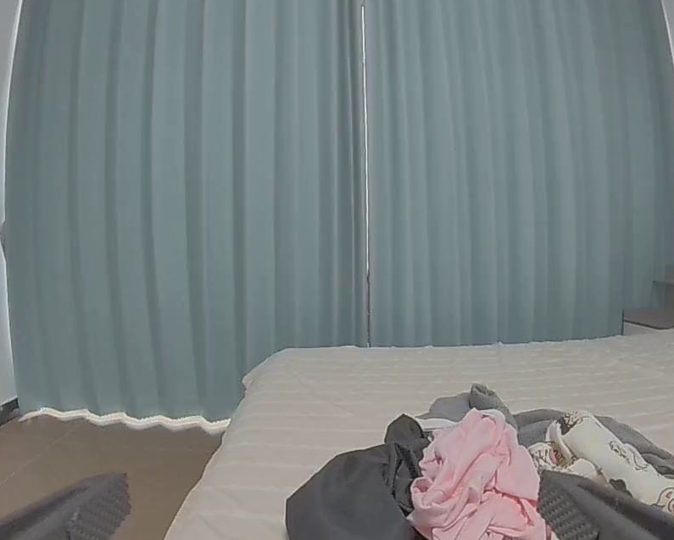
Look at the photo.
What's the range from the camera to the surface at (545, 272)? A rough figure will do. Answer: approximately 1.9 m
What's the range from the camera to the surface at (347, 177)? A rough figure will do. Answer: approximately 1.8 m
What's the range from the camera to the surface at (321, 213)? A rough figure will do. Answer: approximately 1.8 m
